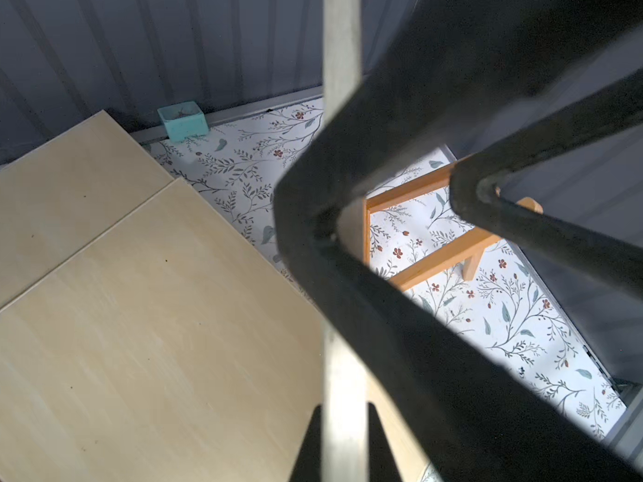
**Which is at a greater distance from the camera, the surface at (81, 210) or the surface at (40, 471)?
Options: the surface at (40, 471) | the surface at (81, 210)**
the surface at (81, 210)

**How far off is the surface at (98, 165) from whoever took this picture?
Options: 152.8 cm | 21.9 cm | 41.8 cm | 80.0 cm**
41.8 cm

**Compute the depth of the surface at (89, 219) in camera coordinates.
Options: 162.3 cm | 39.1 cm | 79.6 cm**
39.1 cm

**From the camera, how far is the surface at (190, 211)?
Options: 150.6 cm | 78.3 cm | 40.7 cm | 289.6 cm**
40.7 cm

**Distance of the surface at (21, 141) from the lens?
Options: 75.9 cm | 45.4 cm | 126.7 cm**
45.4 cm

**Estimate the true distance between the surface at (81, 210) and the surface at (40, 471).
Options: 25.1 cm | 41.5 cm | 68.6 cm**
25.1 cm

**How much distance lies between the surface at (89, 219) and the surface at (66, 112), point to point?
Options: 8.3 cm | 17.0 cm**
17.0 cm

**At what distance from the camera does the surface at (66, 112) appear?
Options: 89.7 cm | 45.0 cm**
45.0 cm

